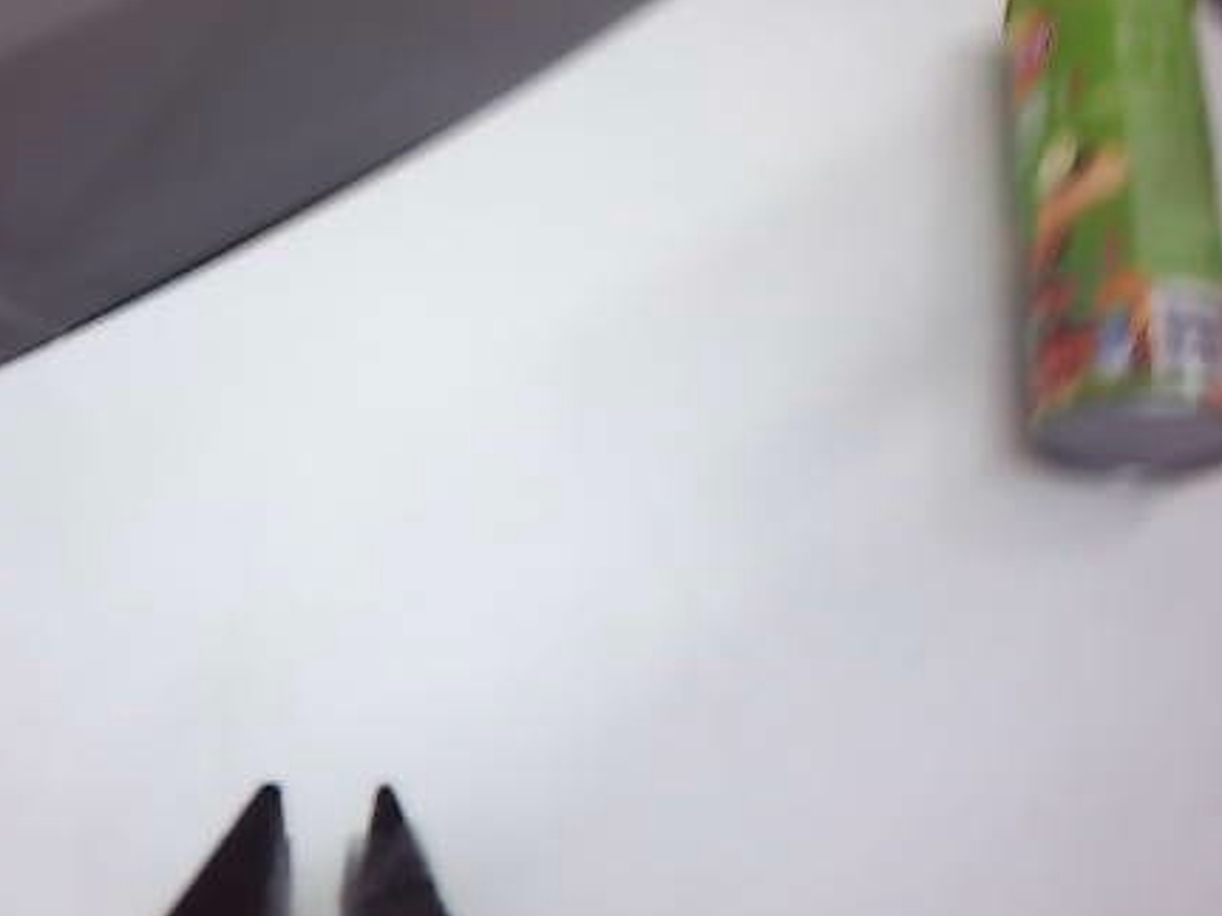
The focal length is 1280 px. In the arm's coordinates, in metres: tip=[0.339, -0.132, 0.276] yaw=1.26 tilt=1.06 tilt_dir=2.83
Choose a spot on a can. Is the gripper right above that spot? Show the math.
Can: pixel (1135, 353)
Going straight down, the gripper lands: below the image
Gap right in the image ≈ 0.230 m
Gap up in the image ≈ 0.199 m
Image right, in the arm's axes = (cos(yaw), sin(yaw)) = (cos(1.26), sin(1.26)) = (0.306, 0.952)
Image up, in the arm's axes = (-sin(yaw), cos(yaw)) = (-0.952, 0.306)
Move = gap right × image right + gap up × image up = 0.230 × (0.306, 0.952) + 0.199 × (-0.952, 0.306) = (-0.119, 0.280) m
Goal = tip + move = (0.339, -0.132) + (-0.119, 0.280) = (0.220, 0.148) m
Length of the move = √((-0.119)² + 0.280²) = 0.304 m
Lined up (within 0.02 m)? 0.304 ≥ 0.02, so no
